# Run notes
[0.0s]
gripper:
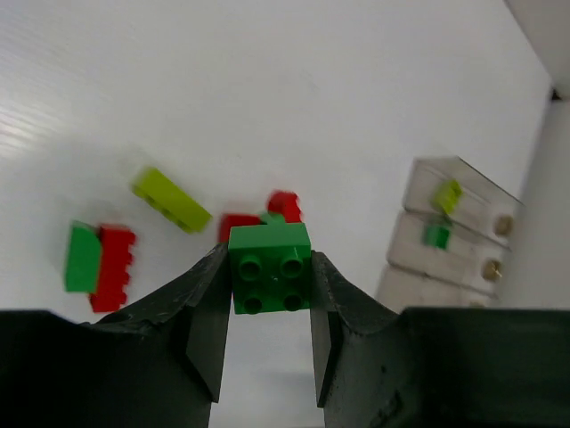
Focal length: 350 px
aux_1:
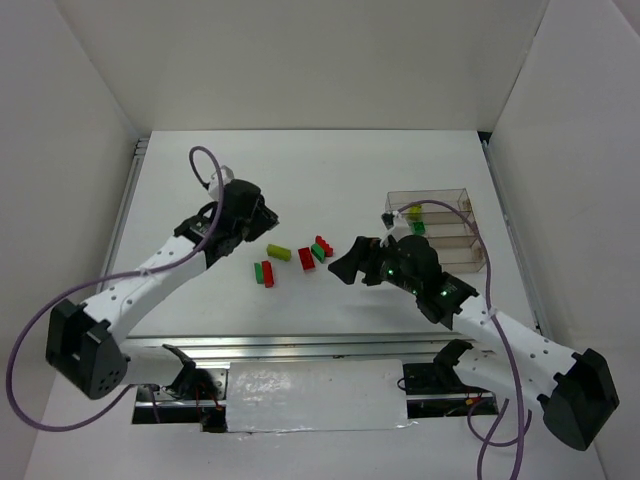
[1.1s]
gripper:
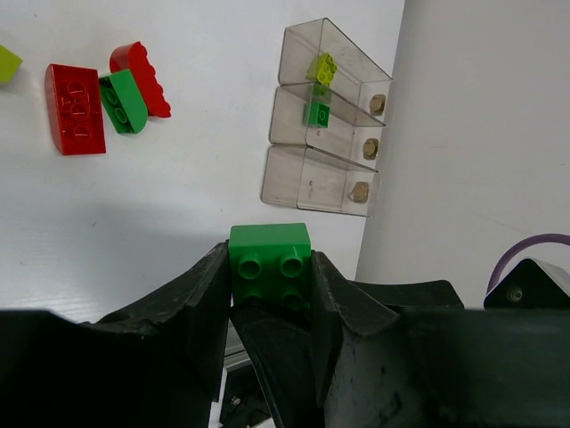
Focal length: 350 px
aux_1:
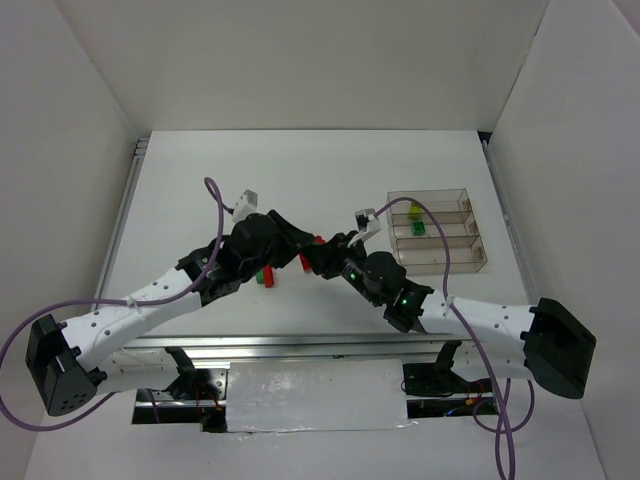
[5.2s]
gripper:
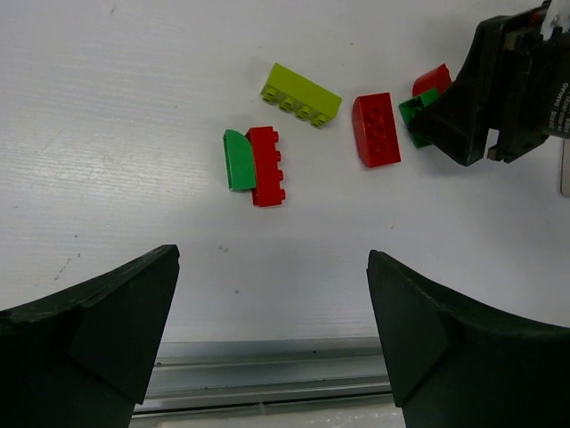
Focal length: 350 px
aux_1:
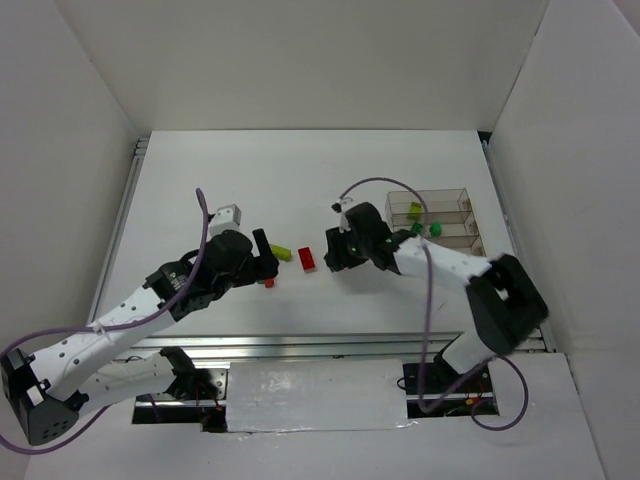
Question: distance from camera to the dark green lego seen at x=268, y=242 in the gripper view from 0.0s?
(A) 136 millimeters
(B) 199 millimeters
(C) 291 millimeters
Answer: (A)

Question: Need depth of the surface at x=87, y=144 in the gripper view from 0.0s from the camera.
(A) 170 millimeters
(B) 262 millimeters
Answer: (B)

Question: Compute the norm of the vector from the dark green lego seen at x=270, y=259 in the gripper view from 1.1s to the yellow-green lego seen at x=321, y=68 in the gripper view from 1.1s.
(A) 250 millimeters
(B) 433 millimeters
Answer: (B)

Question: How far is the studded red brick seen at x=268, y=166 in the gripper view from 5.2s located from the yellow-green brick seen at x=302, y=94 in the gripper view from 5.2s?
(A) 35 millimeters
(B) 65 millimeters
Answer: (B)

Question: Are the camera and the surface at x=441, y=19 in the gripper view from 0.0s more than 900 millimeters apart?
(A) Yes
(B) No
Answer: (B)

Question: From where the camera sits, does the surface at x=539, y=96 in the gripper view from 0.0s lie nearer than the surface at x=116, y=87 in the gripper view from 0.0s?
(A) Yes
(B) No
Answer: (B)

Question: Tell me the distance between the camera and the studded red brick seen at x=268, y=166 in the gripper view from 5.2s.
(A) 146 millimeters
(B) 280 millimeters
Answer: (B)

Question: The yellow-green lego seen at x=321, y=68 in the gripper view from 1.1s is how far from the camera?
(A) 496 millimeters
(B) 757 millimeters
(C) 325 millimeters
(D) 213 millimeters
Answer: (A)

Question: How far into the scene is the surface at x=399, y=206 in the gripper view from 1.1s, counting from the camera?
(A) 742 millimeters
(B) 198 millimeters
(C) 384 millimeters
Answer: (A)

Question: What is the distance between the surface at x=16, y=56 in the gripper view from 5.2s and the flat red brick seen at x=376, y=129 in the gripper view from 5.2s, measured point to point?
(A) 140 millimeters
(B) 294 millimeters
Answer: (B)

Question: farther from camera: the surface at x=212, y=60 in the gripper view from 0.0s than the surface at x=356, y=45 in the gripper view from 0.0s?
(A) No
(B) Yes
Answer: (A)

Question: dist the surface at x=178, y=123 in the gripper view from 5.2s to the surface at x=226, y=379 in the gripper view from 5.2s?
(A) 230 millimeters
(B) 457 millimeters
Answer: (A)

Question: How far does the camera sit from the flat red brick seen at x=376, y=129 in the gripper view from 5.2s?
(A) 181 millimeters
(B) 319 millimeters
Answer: (B)

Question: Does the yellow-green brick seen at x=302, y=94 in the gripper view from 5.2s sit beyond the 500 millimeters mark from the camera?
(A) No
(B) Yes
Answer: (A)

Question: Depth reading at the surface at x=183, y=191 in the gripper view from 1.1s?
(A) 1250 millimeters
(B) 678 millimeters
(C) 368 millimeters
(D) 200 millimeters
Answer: (C)

